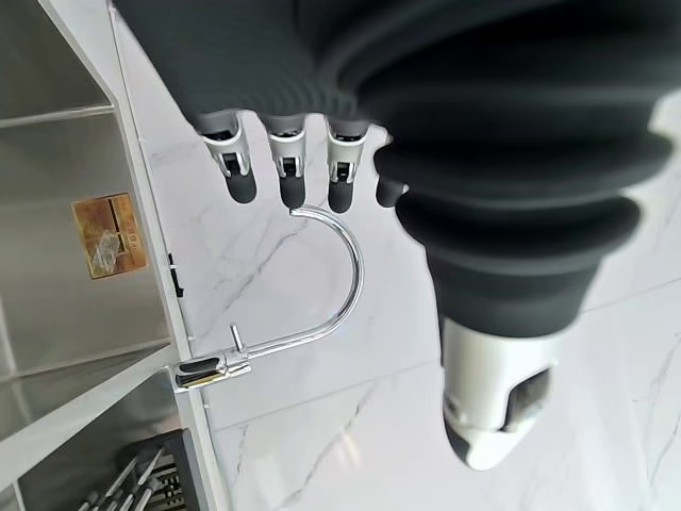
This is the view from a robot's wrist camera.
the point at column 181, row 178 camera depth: 58.8 cm
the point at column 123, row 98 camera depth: 54.8 cm
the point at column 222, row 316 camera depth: 58.9 cm
